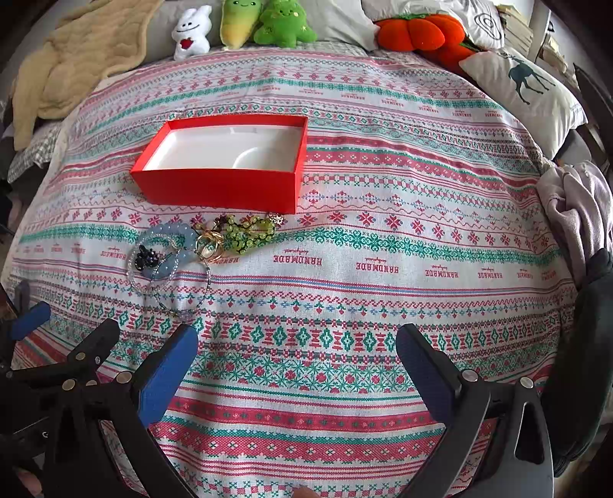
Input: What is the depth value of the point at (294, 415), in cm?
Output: 14.5
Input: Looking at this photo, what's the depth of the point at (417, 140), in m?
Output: 0.287
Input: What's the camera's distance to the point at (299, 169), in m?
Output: 0.209
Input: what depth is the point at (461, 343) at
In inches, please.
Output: 6.8
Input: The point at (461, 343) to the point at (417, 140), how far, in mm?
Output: 280
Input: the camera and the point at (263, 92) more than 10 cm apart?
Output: Yes
